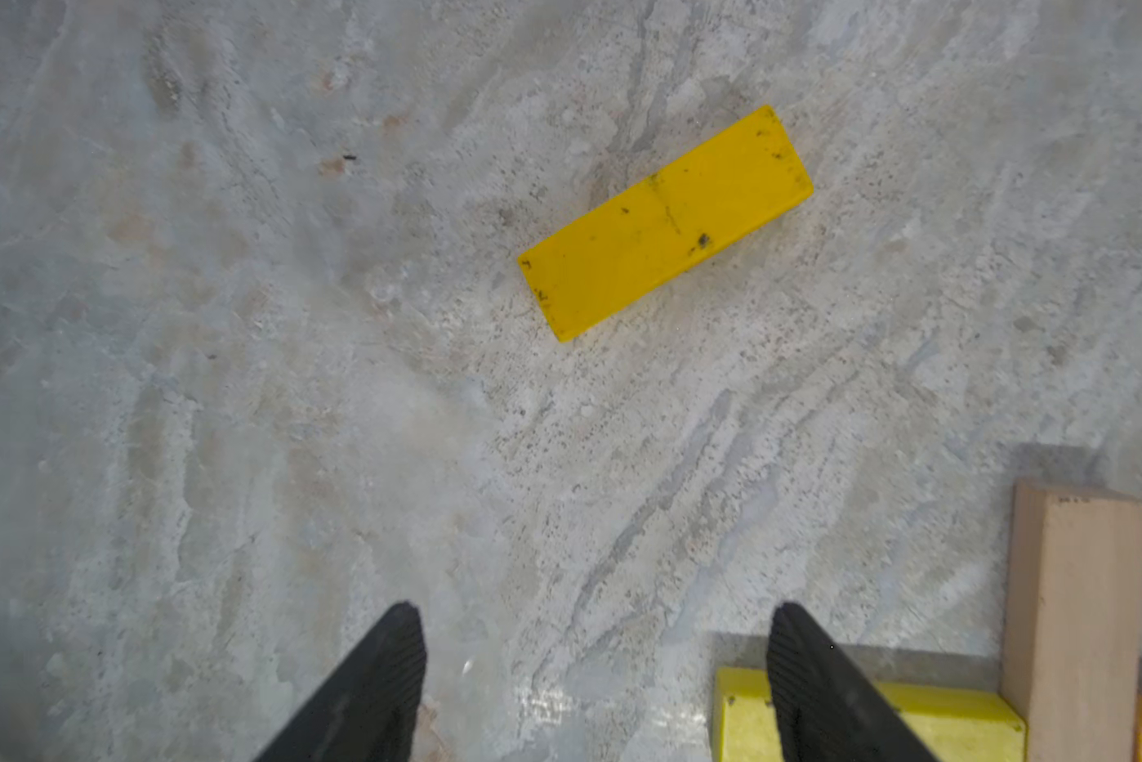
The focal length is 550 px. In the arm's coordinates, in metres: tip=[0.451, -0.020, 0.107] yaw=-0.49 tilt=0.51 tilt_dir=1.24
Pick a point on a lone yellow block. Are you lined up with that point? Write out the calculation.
Lone yellow block: at (665, 221)
Going straight down, the gripper lands at: (625, 482)
Gap right in the image: about 0.014 m
Gap up in the image: about 0.079 m
Image right, in the arm's axes = (cos(yaw), sin(yaw)) = (cos(-0.49), sin(-0.49)) = (0.882, -0.471)
Image up, in the arm's axes = (-sin(yaw), cos(yaw)) = (0.471, 0.882)
Move = gap right * image right + gap up * image up = 0.014 * (0.882, -0.471) + 0.079 * (0.471, 0.882) = (0.050, 0.063) m
Goal = tip + move = (0.451, -0.020) + (0.050, 0.063) = (0.501, 0.043) m
Length of the move = sqrt(0.050^2 + 0.063^2) = 0.080 m
Lined up (within 0.02 m)? 0.080 >= 0.02, so no
